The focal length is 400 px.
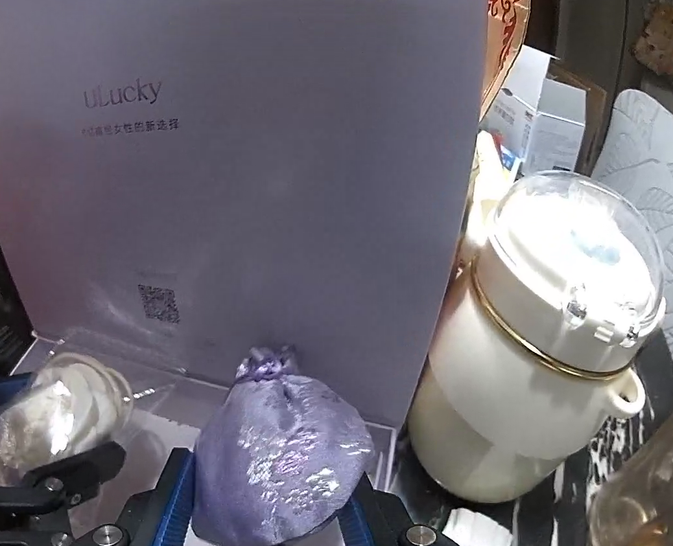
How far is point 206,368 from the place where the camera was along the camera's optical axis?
0.17m

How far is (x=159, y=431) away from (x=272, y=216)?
0.15 m

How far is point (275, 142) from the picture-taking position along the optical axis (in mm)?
111

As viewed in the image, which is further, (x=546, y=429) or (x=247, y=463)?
(x=546, y=429)

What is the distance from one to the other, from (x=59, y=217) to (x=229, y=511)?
0.14 meters

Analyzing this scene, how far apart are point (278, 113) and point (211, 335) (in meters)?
0.10

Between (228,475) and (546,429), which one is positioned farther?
(546,429)

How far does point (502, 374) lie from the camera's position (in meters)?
0.13

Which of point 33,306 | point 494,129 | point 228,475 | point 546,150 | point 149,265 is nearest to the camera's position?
point 228,475

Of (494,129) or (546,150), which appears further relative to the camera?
(494,129)

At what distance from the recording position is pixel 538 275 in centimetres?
11.7

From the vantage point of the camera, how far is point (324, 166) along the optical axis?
0.11m

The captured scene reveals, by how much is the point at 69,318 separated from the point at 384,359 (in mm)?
162

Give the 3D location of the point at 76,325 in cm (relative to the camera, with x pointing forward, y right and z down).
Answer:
(17.7, -13.6, 2.3)

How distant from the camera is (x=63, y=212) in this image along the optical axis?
0.14 metres

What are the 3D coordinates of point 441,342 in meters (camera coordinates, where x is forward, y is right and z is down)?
(0.159, 0.044, 0.027)

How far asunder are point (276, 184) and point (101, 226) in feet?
0.26

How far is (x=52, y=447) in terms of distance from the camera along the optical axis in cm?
11.5

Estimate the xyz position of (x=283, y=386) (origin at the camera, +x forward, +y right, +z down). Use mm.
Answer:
(113, -15, 33)

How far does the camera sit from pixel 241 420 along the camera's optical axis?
0.331 ft

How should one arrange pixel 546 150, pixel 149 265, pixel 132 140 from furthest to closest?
pixel 546 150, pixel 149 265, pixel 132 140

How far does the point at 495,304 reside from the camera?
0.13m

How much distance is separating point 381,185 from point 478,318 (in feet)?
0.21
